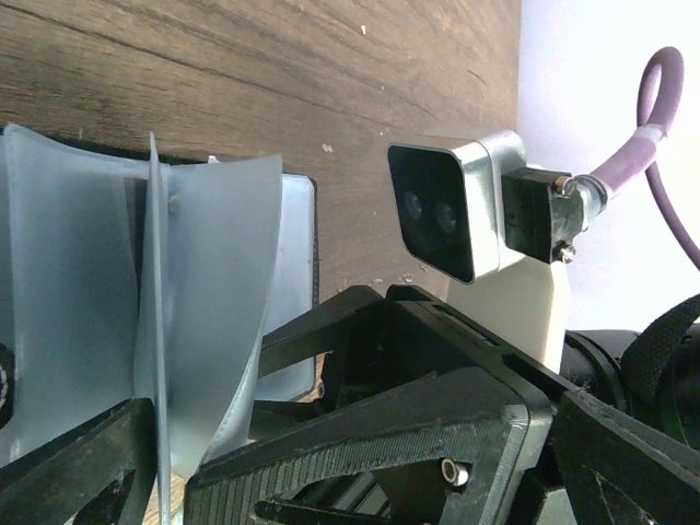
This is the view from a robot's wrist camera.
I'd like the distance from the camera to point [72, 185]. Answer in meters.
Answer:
0.104 m
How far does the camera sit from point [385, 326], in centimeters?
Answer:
16.1 cm
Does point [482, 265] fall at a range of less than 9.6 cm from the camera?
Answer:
no
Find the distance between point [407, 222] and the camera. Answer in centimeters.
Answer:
14.9 cm
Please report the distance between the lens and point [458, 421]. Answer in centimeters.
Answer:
9.8 cm
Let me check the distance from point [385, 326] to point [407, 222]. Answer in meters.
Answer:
0.040 m
